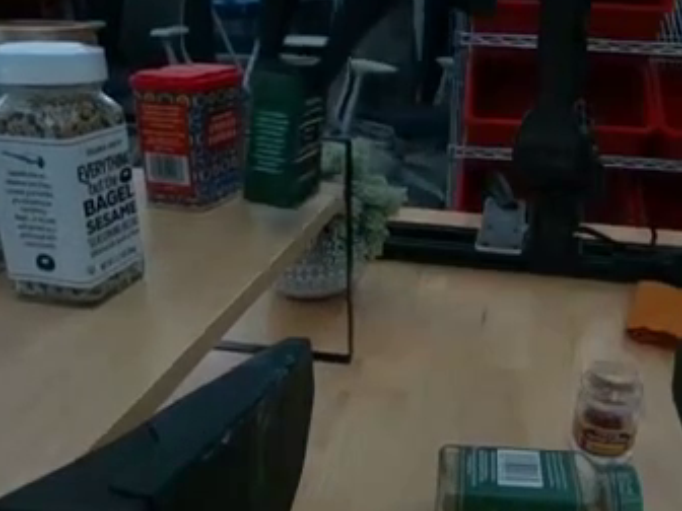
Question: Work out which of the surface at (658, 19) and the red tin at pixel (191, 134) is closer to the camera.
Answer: The red tin at pixel (191, 134), it seems.

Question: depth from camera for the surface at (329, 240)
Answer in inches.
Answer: Maybe 23.0 in.

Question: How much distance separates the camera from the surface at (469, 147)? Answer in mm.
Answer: About 2003 mm from the camera.

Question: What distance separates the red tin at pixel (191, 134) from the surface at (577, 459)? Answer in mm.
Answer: approx 289 mm

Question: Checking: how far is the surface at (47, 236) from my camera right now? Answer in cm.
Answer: Estimated at 29.3 cm.

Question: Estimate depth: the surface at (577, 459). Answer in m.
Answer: Estimated at 0.345 m.

